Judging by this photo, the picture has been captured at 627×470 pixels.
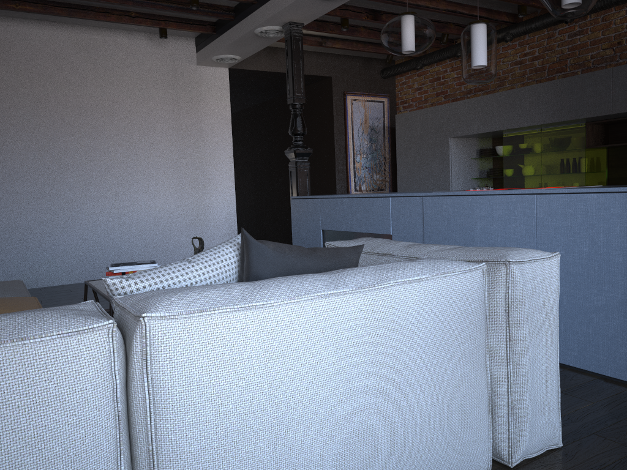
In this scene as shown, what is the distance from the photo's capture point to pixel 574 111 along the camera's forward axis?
4.87m

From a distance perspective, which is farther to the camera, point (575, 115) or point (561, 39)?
point (561, 39)

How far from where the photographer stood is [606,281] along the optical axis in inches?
92.8

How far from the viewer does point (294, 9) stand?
4.58 m

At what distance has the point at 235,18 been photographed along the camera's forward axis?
5.37m

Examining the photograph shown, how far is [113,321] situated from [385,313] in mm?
662

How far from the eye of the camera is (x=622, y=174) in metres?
5.24

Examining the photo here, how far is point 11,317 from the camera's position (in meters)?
1.06

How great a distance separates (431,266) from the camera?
1.57 m

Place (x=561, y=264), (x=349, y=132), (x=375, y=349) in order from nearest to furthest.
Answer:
(x=375, y=349) → (x=561, y=264) → (x=349, y=132)

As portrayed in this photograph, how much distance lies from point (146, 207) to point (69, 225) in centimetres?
83

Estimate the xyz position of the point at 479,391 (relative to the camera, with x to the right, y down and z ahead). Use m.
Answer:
(0.48, 0.45, 1.59)

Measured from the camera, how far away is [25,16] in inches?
212

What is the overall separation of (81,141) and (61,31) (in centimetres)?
114

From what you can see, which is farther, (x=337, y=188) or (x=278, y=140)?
(x=278, y=140)

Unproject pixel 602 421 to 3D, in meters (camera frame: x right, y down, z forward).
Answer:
(1.05, 0.67, 1.98)

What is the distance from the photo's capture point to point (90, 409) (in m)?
1.03

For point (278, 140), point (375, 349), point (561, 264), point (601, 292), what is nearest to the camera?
point (375, 349)

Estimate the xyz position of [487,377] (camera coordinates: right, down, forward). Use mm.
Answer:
(521, 416, 1629)

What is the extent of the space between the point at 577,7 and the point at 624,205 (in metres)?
0.97

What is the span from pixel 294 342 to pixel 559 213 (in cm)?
178

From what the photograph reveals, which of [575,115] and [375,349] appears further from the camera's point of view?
[575,115]

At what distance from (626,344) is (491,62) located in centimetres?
164
